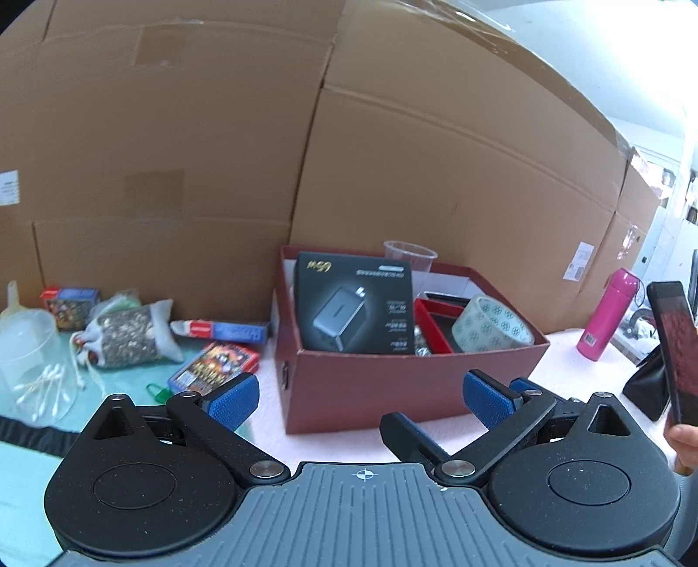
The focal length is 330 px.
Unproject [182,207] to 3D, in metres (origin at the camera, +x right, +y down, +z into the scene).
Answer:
(-0.196, -0.097, 0.307)

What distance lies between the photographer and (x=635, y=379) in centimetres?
44.0

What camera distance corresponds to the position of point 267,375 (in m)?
0.34

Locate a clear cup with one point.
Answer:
[410,255]

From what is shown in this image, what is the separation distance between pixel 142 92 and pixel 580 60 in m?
2.26

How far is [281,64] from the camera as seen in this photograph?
0.864ft

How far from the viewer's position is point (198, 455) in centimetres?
6.1

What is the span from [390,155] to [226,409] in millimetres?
338

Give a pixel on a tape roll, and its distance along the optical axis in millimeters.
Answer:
(491, 325), 320 millimeters

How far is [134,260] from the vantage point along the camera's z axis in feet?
1.02

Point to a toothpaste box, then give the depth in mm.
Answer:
(218, 329), 336 mm

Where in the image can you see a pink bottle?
(607, 321)

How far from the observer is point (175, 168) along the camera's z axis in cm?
28.1

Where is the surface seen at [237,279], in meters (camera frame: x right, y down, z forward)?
(-0.152, -0.020, 0.378)

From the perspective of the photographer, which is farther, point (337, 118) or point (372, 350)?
point (337, 118)

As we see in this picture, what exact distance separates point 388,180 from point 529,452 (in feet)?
1.18

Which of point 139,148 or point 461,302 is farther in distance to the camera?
point 461,302

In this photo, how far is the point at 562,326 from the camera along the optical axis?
27.97 inches

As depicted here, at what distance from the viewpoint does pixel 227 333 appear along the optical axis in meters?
0.34

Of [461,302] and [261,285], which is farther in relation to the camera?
[461,302]

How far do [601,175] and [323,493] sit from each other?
2.351 feet

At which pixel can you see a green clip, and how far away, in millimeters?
(159, 393), 276 millimeters

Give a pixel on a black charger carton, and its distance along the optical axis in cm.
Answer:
[354, 310], 26.6 cm
